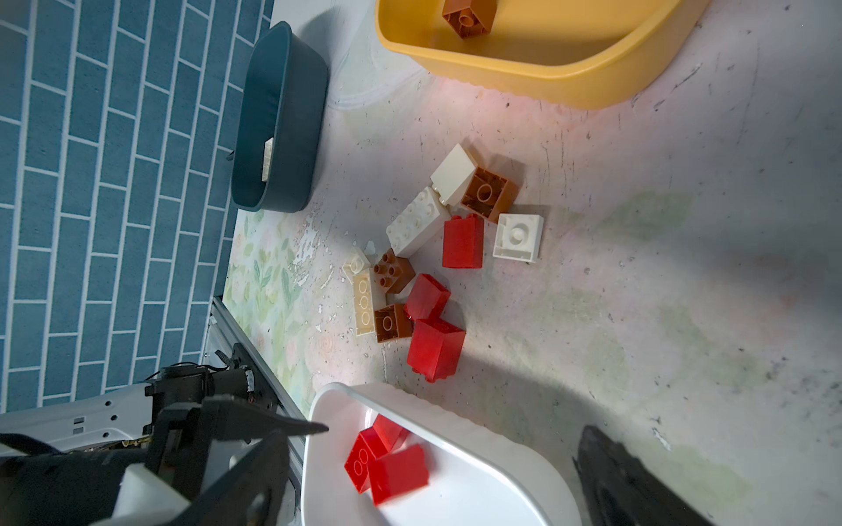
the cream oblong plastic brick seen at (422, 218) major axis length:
6.6 centimetres
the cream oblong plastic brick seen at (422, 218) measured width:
3.6 centimetres
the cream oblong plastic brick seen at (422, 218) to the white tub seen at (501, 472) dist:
19.5 centimetres
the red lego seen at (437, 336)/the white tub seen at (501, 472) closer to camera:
the white tub
